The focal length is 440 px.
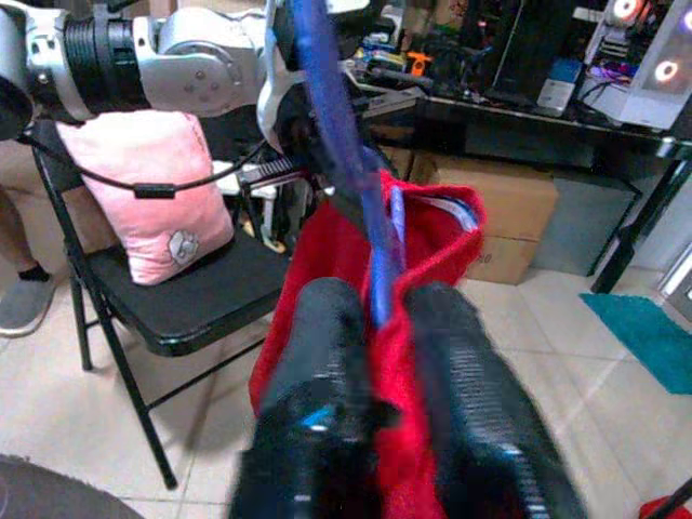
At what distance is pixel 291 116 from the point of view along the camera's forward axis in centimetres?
25.5

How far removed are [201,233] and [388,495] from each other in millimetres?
910

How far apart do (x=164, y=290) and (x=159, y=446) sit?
0.331 meters

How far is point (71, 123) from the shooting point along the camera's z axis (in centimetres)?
30.8

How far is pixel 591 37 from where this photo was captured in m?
1.369

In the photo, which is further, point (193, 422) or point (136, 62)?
point (193, 422)

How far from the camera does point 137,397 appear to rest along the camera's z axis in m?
0.887

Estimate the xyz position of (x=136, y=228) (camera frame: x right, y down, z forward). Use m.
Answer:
(-0.410, -0.045, 0.851)

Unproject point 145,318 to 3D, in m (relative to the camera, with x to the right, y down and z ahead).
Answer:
(-0.387, 0.129, 0.837)

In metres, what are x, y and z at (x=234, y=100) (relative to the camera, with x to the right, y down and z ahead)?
(-0.078, -0.106, 0.303)

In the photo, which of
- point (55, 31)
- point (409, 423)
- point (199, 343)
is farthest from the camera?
point (199, 343)

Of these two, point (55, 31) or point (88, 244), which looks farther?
point (88, 244)

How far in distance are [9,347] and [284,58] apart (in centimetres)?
134.0

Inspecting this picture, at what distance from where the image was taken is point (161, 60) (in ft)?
0.911

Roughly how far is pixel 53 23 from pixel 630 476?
132.9cm

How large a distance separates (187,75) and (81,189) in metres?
0.744

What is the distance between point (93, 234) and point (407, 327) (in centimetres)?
103.8

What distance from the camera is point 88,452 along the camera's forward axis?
968mm

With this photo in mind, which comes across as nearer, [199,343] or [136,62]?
[136,62]

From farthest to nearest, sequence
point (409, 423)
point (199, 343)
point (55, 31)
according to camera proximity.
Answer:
point (199, 343) → point (55, 31) → point (409, 423)

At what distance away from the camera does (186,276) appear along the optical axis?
92.9 centimetres

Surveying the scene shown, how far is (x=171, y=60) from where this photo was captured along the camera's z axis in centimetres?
27.8

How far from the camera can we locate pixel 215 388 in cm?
109.5
